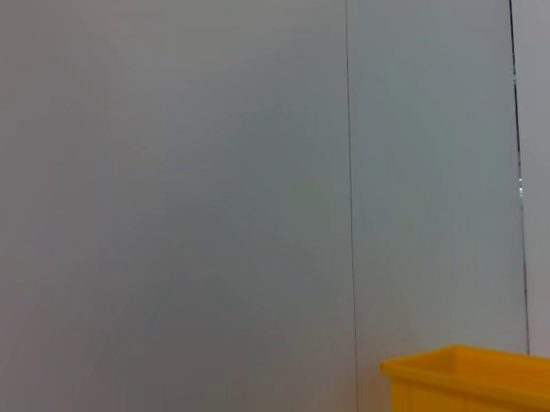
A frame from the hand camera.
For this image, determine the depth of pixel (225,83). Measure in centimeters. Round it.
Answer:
49 cm
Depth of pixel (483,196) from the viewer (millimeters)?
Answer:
779 mm
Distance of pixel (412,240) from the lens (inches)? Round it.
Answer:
26 in
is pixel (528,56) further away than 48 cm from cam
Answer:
yes
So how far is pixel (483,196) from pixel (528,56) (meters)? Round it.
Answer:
0.25 m
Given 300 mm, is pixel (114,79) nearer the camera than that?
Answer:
no
